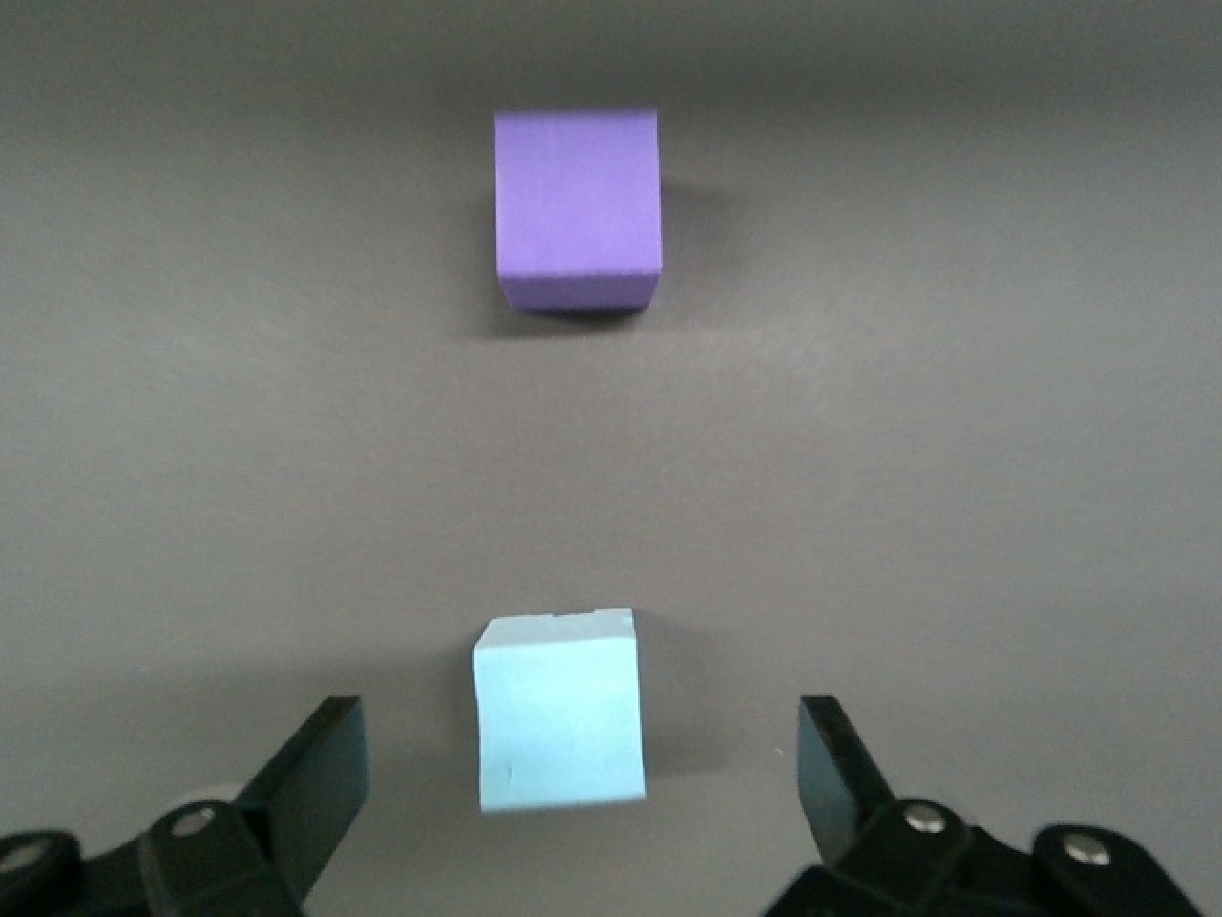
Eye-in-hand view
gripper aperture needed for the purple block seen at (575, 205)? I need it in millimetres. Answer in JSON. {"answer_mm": 64}
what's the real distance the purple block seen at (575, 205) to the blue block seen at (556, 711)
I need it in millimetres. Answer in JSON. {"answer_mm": 192}
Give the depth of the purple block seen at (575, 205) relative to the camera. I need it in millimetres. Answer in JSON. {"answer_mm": 285}
